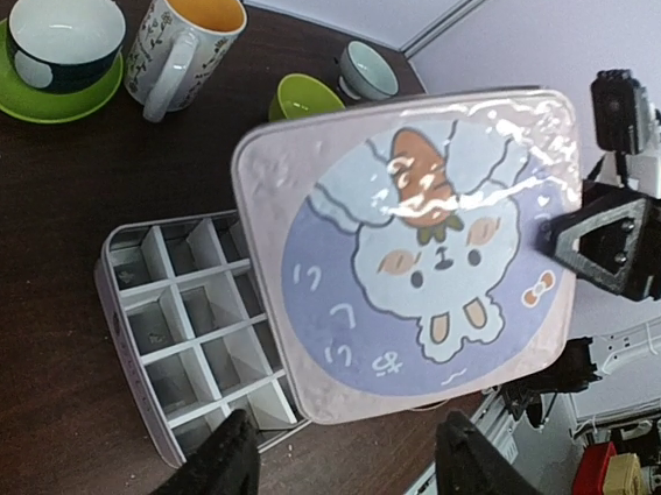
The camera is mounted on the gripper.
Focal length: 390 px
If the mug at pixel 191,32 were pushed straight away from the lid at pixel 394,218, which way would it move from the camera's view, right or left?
left

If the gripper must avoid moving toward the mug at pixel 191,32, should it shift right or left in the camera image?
right

